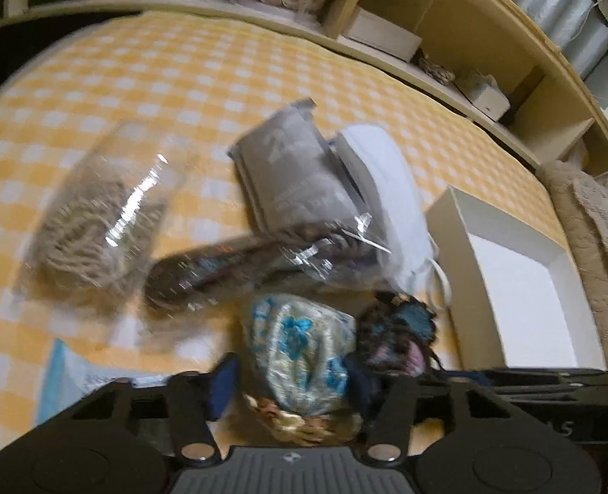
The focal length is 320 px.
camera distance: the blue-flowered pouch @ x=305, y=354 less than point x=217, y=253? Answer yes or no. Yes
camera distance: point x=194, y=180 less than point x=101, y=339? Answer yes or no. No
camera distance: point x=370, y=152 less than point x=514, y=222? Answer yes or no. Yes
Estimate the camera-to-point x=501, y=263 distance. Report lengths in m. Approx. 0.350 meters
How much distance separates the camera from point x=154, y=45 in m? Approx. 0.312 meters
